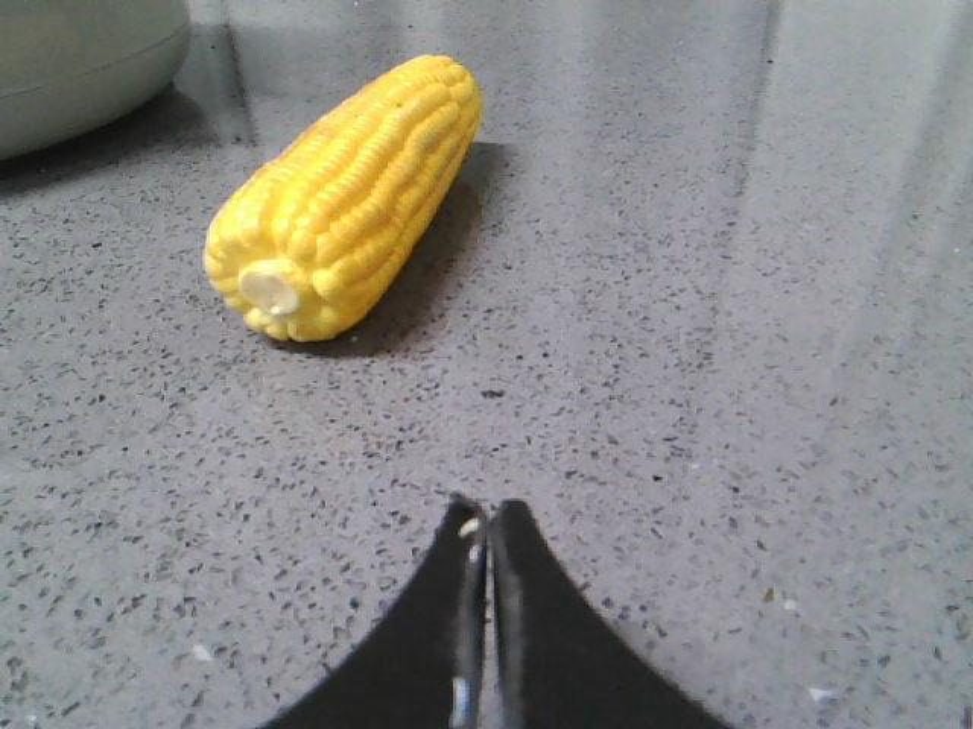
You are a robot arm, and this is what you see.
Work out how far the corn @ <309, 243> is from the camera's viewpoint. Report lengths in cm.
19.3 cm.
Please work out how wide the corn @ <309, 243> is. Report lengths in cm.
4.9 cm.
